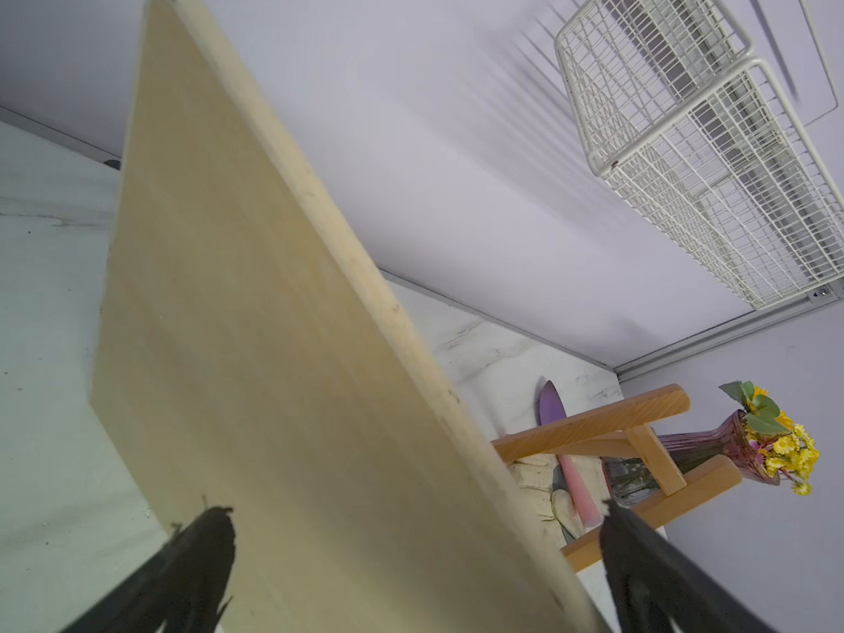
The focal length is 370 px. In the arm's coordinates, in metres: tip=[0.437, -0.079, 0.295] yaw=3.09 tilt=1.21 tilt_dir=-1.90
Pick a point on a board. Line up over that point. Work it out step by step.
Board: pixel (275, 402)
Going straight down, the gripper lands at: (425, 529)
Offset right in the picture ~ -0.035 m
Offset up in the picture ~ 0.038 m
Picture right, in the arm's axes = (cos(yaw), sin(yaw)) = (cos(3.09), sin(3.09)) = (-0.999, 0.052)
Picture up, in the arm's axes = (-sin(yaw), cos(yaw)) = (-0.052, -0.999)
Move = offset right * picture right + offset up * picture up = -0.035 * (-0.999, 0.052) + 0.038 * (-0.052, -0.999) = (0.033, -0.040) m
New position = tip + move = (0.437, -0.079) + (0.033, -0.040) = (0.470, -0.119) m
Length of the move = sqrt(0.033**2 + (-0.040)**2) = 0.052 m
Lined up before moving (within 0.02 m)? 0.052 >= 0.02, so no
